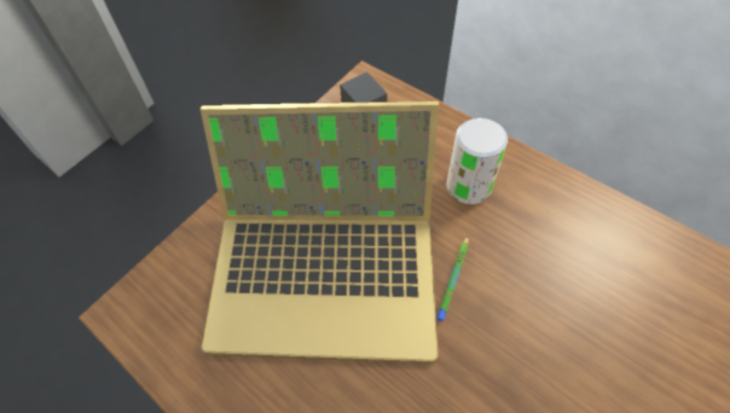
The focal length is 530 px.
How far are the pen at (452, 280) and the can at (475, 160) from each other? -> Around 164mm.
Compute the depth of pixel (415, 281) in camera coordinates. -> Around 729mm.
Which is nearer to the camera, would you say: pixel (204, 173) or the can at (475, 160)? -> The can at (475, 160).
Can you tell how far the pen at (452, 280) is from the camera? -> Around 734mm.
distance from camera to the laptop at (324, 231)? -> Around 774mm.
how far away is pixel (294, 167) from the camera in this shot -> Around 727mm.
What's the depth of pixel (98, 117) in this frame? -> Around 1916mm.
